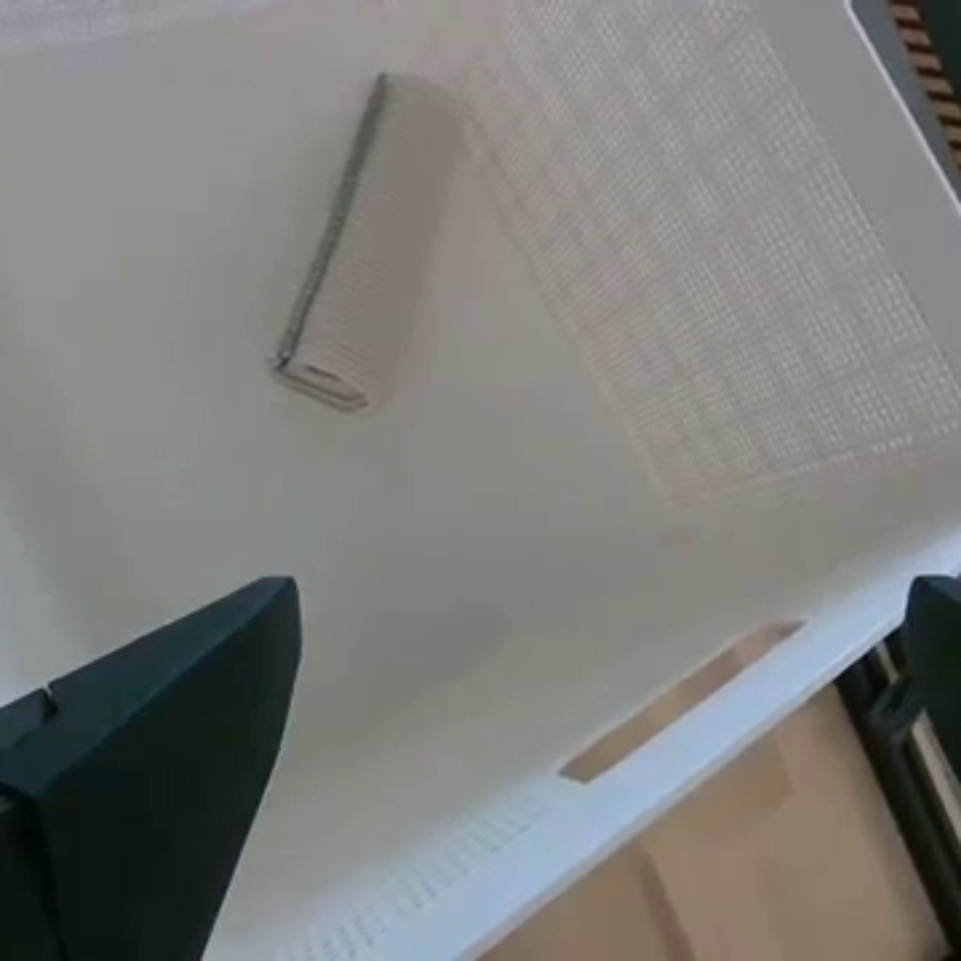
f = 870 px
The basket @ x=719, y=425 has a depth from the camera of 38.7 cm.
The side-to-side move that centers the gripper on the basket @ x=719, y=425 is 6.5 cm right.
